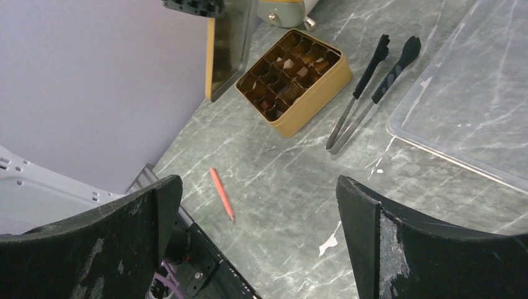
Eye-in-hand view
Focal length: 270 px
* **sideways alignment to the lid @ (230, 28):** 4.9 centimetres to the left.
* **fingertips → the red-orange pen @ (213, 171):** 44.5 centimetres.
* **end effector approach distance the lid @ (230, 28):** 28.2 centimetres.
